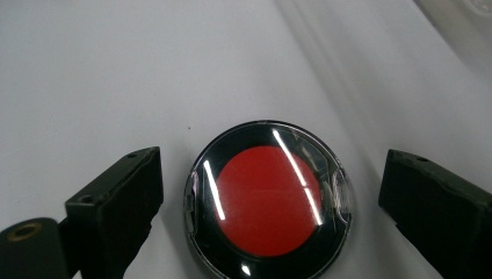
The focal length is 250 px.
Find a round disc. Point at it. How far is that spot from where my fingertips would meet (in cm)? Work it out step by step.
Where the fingertips would meet: at (265, 158), depth ~ 11.2 cm
Round disc: at (267, 201), depth ~ 9.2 cm
Ahead = object depth - fingertip depth = 9.2 - 11.2 = -2.0 cm
Right of the fingertips ~ -0.1 cm
Down from the fingertips ~ 1.4 cm
Distance = sqrt(ahead**2 + right**2 + down**2) = sqrt((-2.0)**2 + (-0.1)**2 + 1.4**2) = 2.4 cm
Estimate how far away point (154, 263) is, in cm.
9.6
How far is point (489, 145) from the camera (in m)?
0.103
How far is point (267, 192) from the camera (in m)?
0.093
